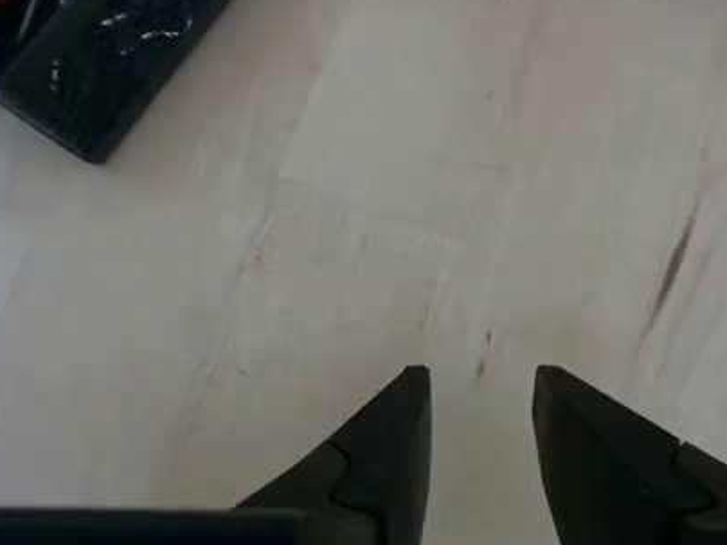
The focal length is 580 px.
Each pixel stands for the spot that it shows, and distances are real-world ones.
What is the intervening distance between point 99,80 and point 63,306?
0.05 metres

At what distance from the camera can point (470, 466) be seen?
12.8cm

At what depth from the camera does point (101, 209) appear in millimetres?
141

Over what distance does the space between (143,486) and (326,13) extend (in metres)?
0.12

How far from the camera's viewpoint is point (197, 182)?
5.58 inches

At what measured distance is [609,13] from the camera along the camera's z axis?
0.15 m

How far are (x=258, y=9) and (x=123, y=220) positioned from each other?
6.2cm

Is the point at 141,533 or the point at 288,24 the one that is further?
the point at 288,24

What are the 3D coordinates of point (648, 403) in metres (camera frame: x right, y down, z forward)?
(0.066, 0.031, 0.129)

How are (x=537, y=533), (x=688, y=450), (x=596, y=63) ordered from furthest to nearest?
(x=596, y=63) → (x=537, y=533) → (x=688, y=450)

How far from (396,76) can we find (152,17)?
58 mm

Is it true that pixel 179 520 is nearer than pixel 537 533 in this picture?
Yes

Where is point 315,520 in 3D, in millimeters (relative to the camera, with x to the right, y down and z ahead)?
(-3, 16, 37)

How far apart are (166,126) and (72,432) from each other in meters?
0.07

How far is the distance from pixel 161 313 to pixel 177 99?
0.05 metres

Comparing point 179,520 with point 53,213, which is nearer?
point 179,520

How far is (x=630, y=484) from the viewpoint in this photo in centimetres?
6.2

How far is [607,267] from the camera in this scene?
136 mm

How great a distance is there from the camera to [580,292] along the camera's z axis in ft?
0.44

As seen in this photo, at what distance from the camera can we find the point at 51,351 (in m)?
0.14

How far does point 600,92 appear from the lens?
144mm

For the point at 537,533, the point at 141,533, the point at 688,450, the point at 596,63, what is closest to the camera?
the point at 141,533

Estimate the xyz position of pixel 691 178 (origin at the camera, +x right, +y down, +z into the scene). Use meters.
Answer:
(0.082, -0.023, 0.139)
